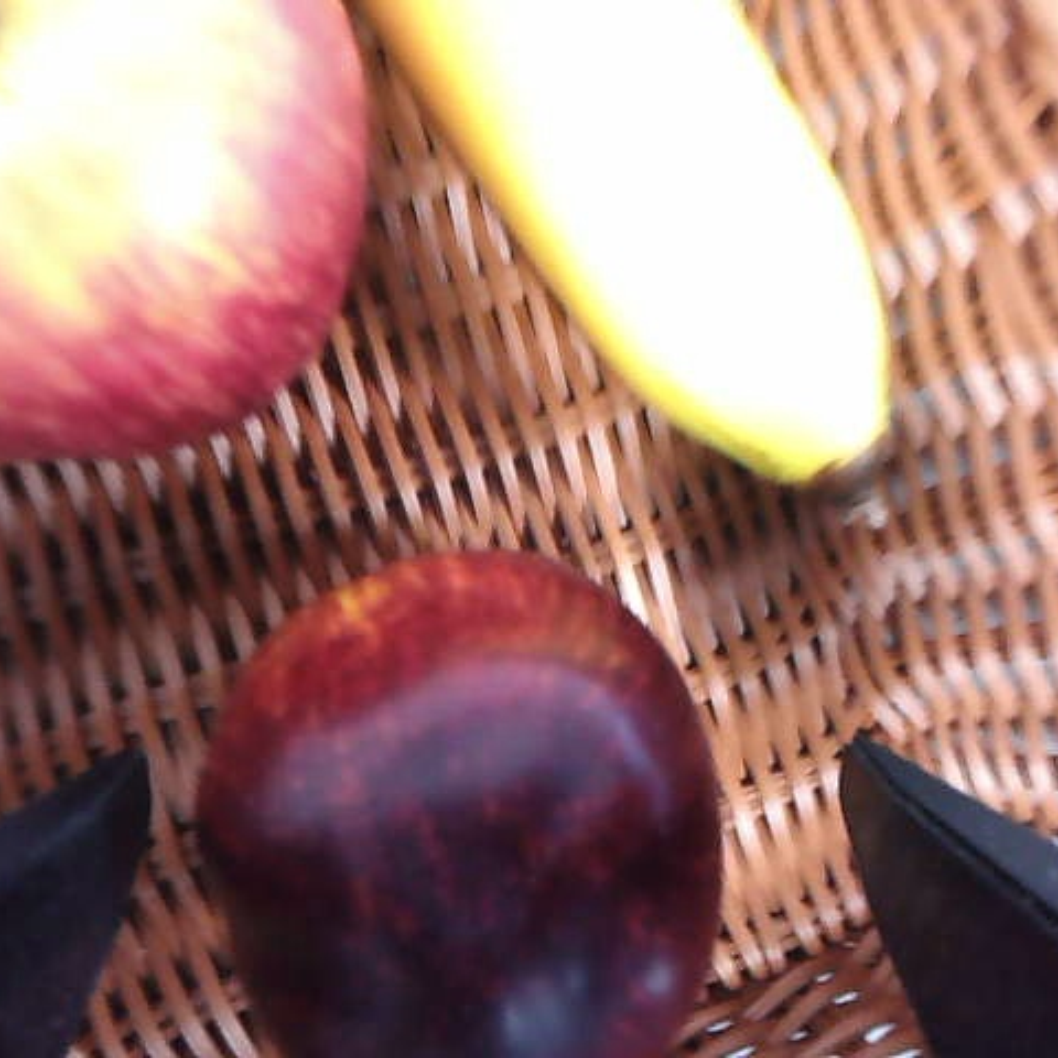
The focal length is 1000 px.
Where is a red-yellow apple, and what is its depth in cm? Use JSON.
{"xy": [54, 210], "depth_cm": 8.5}
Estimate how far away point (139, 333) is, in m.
0.092
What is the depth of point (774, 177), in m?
0.118
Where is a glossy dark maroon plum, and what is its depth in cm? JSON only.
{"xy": [463, 805], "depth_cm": 9.4}
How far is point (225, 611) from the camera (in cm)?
15.0
